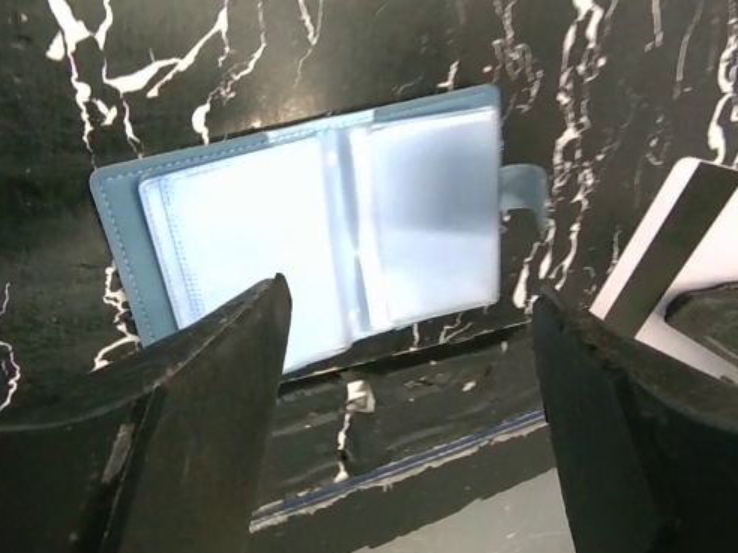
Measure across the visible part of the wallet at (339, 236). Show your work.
Real size ≈ 18.6 cm
Edge pixels: (123, 285), (546, 191)
Size in the image = √((546 − 123)² + (285 − 191)²) = 433 px
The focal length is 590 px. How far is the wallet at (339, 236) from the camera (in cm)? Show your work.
Depth = focal length × real size / size in the image = 590 × 18.6 / 433 = 25.3 cm
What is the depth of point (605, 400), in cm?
9.0
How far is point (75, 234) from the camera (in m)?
0.187
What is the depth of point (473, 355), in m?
0.322
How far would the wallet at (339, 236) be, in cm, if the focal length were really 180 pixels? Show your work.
Depth = focal length × real size / size in the image = 180 × 18.6 / 433 = 7.7 cm
